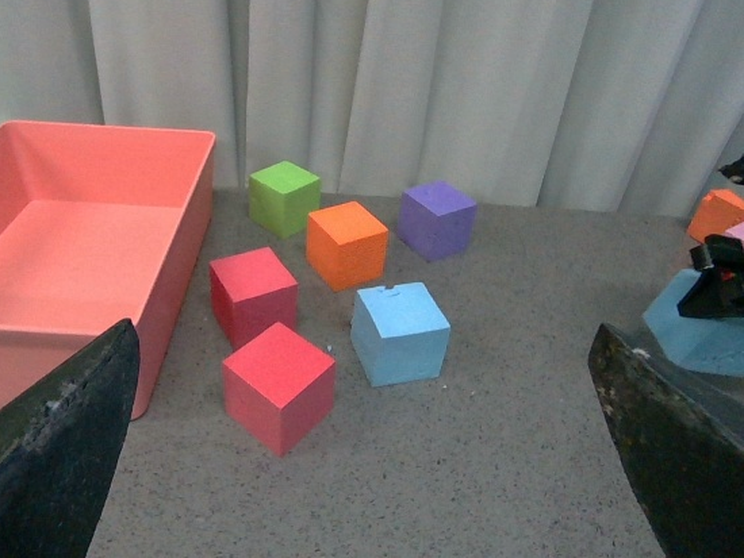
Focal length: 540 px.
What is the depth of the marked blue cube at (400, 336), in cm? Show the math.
True span ≈ 7.9 cm
Edges: (393, 287), (408, 382)
Apparent span = √((408 − 393)² + (382 − 287)²) = 96 px
Distance = focal length × true span / apparent span = 540 × 7.9 / 96 = 44.4 cm
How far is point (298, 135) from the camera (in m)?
0.67
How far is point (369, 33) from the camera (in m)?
0.59
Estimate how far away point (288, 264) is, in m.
0.59
